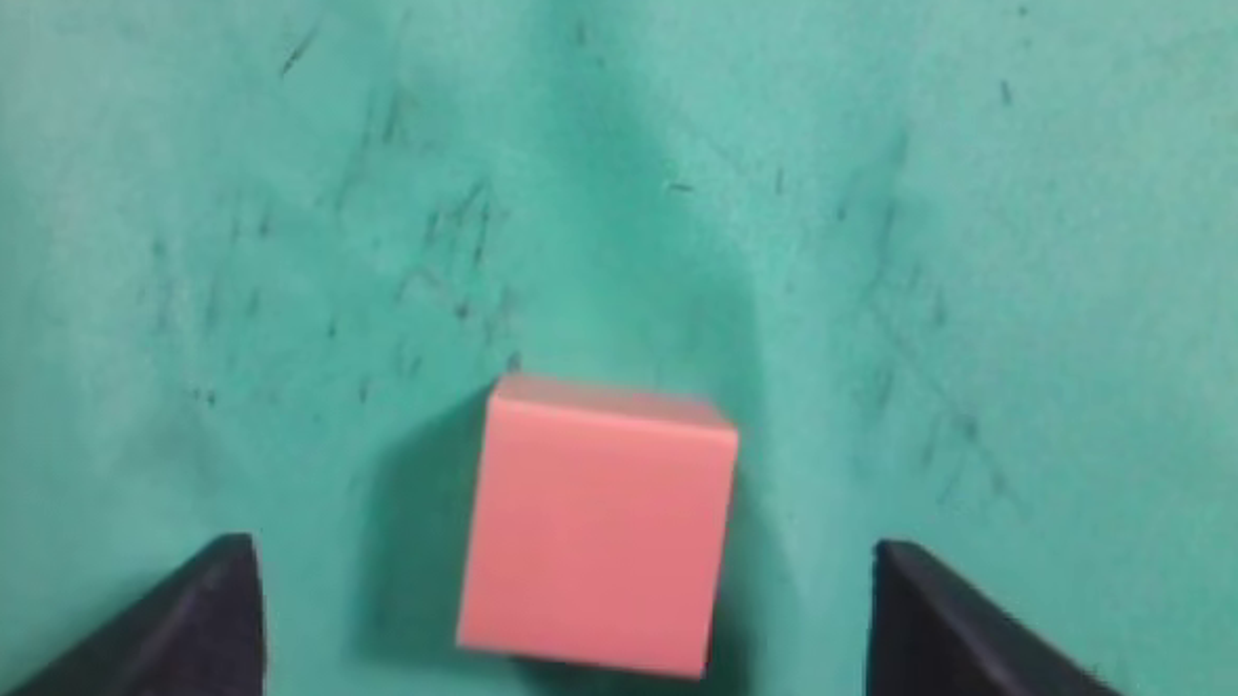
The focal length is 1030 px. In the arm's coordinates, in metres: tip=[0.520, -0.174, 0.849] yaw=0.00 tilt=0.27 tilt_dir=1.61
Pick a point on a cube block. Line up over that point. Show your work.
Cube block: pixel (597, 528)
Where the gripper would land: (560, 533)
Error right in the image ≈ 0.004 m
Error up in the image ≈ 0.000 m
Image right, in the arm's axes = (cos(yaw), sin(yaw)) = (cos(0.00), sin(0.00)) = (1.000, 0.000)
Image up, in the arm's axes = (-sin(yaw), cos(yaw)) = (0.000, 1.000)
Move = error right * image right + error up * image up = 0.004 * (1.000, 0.000) + 0.000 * (0.000, 1.000) = (0.004, 0.000) m
New position = tip + move = (0.520, -0.174) + (0.004, 0.000) = (0.524, -0.174) m
Distance to move = sqrt(0.004^2 + 0.000^2) = 0.004 m
Lined up to begin with (within 0.02 m)? 0.004 < 0.02, so yes
